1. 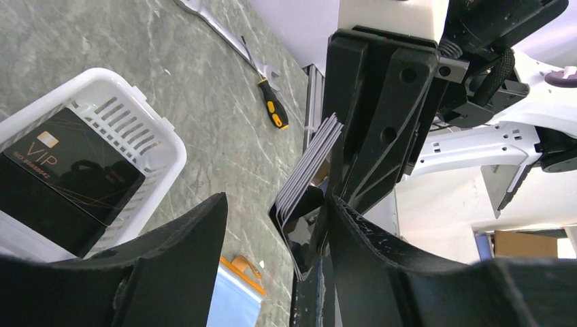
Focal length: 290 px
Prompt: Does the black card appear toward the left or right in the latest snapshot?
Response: Left.

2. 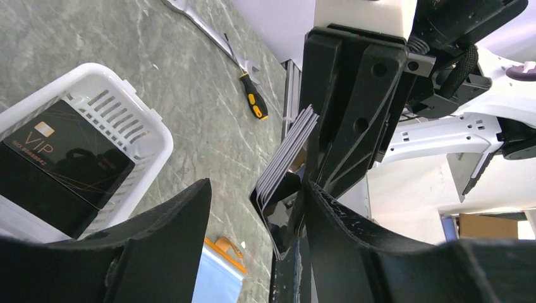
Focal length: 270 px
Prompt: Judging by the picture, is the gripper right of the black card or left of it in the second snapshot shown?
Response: Right.

